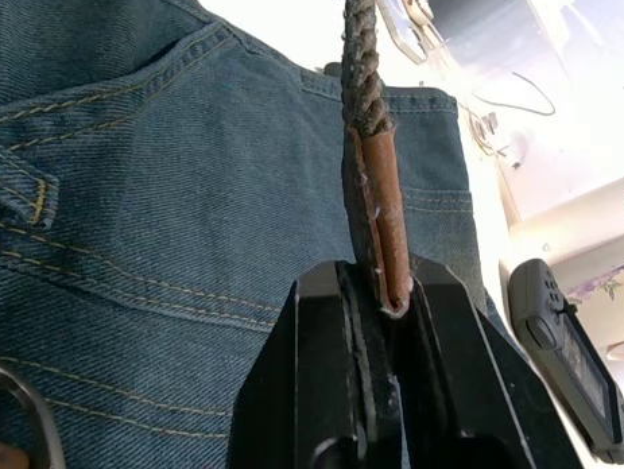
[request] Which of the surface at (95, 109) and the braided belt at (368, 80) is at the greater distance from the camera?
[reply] The surface at (95, 109) is the more distant one.
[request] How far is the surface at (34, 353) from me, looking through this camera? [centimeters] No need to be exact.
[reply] 12 cm.
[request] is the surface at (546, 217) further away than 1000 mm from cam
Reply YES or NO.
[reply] NO.
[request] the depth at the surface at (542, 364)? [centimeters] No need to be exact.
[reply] It's about 46 cm away.
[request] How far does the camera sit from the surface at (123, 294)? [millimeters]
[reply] 145 mm or so.
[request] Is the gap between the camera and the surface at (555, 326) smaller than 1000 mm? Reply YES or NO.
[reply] YES.
